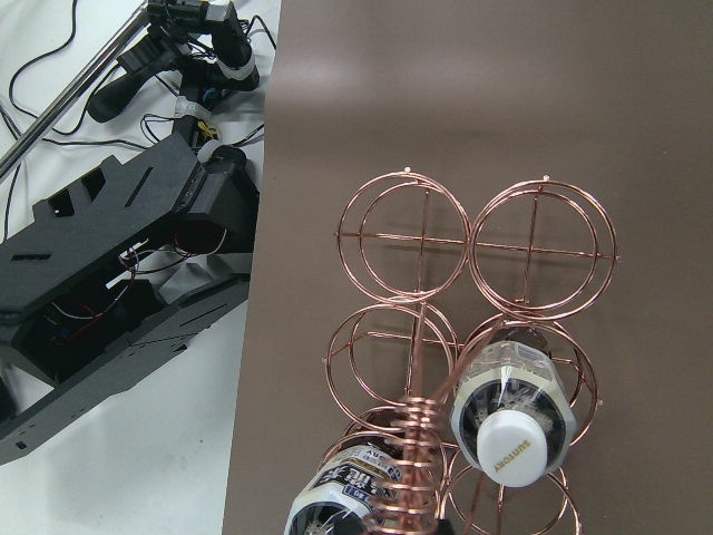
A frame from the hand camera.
distance from camera to the spot at 189,109 in cm? -> 58.7 cm
Give me the range from the camera to the spot at 274,114. (in cm) -> 49.7 cm
How much distance separates the camera from the spot at 361,70 in cm? -> 47.7 cm
So how far away from us is the spot at 509,289 in this picture in cm? -> 44.2 cm
camera to the spot at 166,140 distance pls
(in cm) -> 53.5 cm
